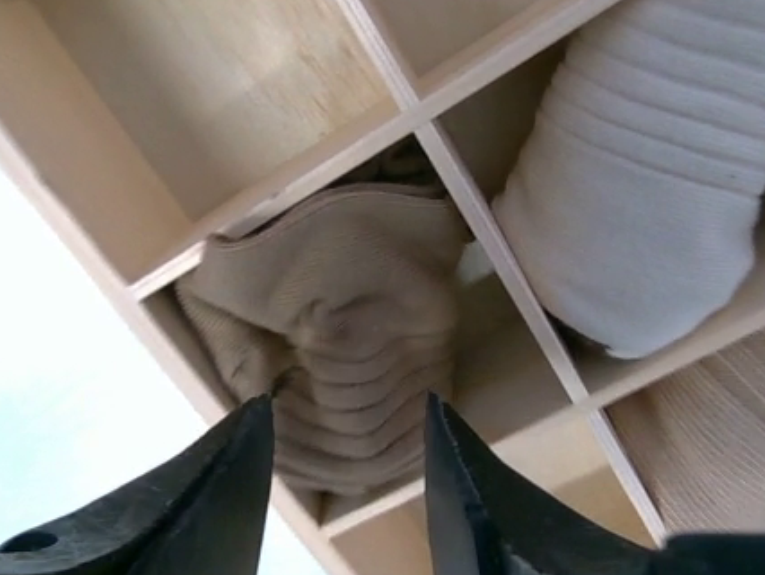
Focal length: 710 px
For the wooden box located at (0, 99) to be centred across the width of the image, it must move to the right.
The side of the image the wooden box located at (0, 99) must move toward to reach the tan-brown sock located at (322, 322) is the right.
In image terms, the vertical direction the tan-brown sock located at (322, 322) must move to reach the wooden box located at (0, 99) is up.
